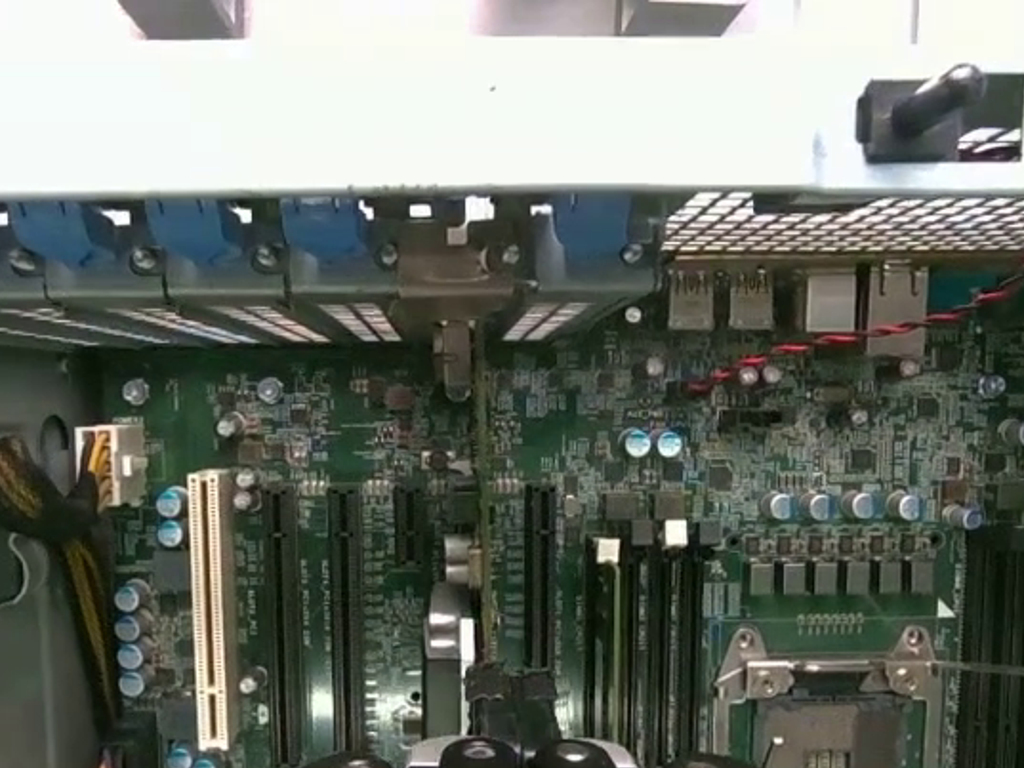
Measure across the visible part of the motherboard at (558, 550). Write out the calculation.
True size ≈ 27.7 cm
Endpoints: (114, 539), (970, 561)
Apparent size = √((970 − 114)² + (561 − 539)²) = 856 px
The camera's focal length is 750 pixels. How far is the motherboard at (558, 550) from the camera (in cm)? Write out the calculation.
Distance = focal length × true size / apparent size = 750 × 27.7 / 856 = 24.3 cm
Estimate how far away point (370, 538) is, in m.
0.24
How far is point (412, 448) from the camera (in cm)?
23.7
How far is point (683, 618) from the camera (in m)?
0.24
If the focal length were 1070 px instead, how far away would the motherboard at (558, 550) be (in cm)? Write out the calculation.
Distance = focal length × true size / apparent size = 1070 × 27.7 / 856 = 34.6 cm
